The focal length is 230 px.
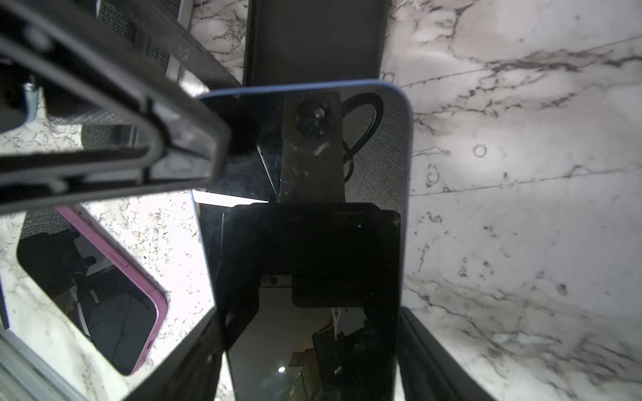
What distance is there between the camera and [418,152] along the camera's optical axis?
0.362 ft

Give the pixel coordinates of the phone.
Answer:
[375,156]

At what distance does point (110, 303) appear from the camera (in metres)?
0.165

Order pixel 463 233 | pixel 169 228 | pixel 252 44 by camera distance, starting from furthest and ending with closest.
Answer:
pixel 169 228 → pixel 252 44 → pixel 463 233

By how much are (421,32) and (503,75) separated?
4.1cm

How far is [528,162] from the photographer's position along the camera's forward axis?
98mm

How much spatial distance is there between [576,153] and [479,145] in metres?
0.035

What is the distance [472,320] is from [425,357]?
55mm

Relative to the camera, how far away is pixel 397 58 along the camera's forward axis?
11.1 cm

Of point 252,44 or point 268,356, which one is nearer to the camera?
point 268,356

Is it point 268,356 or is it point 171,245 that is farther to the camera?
point 171,245

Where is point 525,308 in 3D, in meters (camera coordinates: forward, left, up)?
(0.101, -0.097, -0.049)

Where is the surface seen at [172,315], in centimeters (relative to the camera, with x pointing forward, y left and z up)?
(16.0, 10.0, -8.2)

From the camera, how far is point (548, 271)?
98mm

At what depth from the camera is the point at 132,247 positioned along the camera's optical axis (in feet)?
0.550

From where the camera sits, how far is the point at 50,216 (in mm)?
178

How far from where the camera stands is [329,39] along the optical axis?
11.9cm

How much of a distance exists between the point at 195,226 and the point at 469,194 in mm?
159
